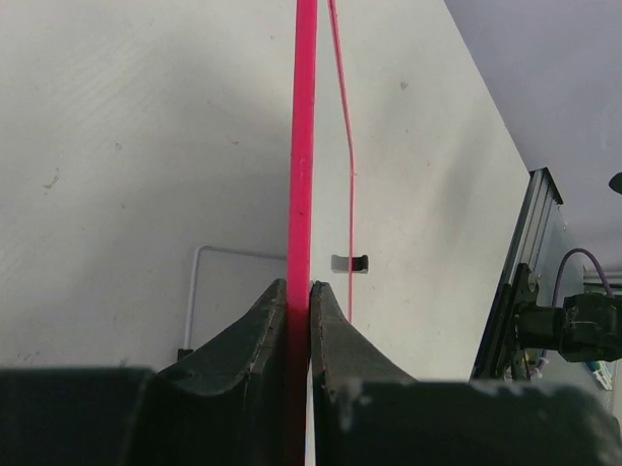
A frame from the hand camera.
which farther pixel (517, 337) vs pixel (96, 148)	pixel (517, 337)
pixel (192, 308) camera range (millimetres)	311
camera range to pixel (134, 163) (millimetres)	292
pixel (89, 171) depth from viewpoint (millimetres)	273
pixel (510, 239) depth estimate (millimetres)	678
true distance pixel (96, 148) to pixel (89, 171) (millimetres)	15
